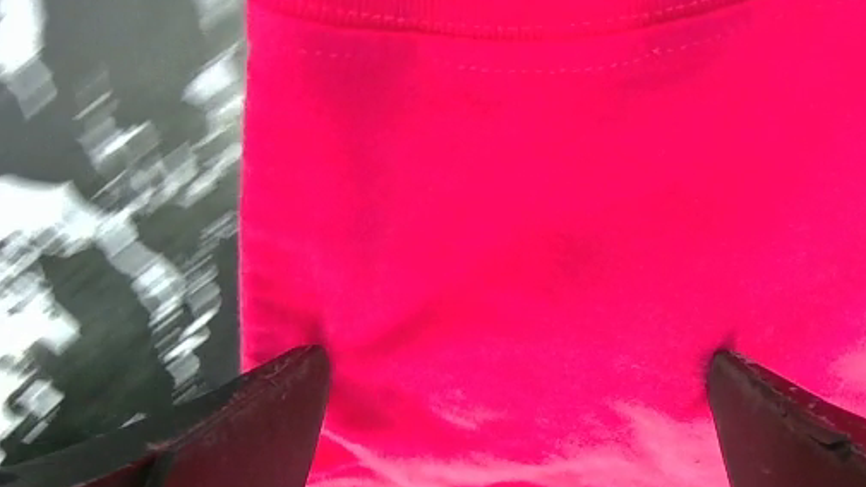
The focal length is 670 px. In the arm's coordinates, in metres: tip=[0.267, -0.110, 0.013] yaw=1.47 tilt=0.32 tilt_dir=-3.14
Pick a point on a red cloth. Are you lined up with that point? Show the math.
Red cloth: at (592, 126)
Spot straight below the gripper: (515, 372)
Error right in the image ≈ 0.013 m
Error up in the image ≈ 0.056 m
Image right, in the arm's axes = (cos(yaw), sin(yaw)) = (cos(1.47), sin(1.47)) = (0.101, 0.995)
Image up, in the arm's axes = (-sin(yaw), cos(yaw)) = (-0.995, 0.101)
Move = error right × image right + error up × image up = 0.013 × (0.101, 0.995) + 0.056 × (-0.995, 0.101) = (-0.054, 0.019) m
Target = tip + move = (0.267, -0.110) + (-0.054, 0.019) = (0.213, -0.091) m
Length of the move = √((-0.054)² + 0.019²) = 0.057 m
Lined up (within 0.02 m)? 0.057 ≥ 0.02, so no
